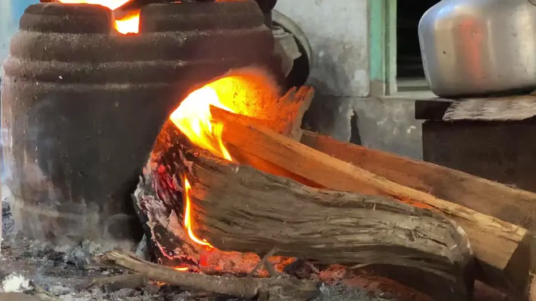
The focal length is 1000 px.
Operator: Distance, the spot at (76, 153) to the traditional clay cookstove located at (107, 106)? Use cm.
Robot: 6.6
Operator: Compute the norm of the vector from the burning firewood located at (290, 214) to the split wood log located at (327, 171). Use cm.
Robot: 8.0
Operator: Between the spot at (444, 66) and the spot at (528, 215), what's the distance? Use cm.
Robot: 22.5
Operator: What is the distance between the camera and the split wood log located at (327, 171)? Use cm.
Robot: 110.5
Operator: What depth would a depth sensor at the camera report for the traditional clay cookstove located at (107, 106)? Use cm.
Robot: 112.9
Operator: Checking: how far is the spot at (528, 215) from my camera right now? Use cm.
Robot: 104.3
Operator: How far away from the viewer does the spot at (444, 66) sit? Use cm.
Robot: 119.1
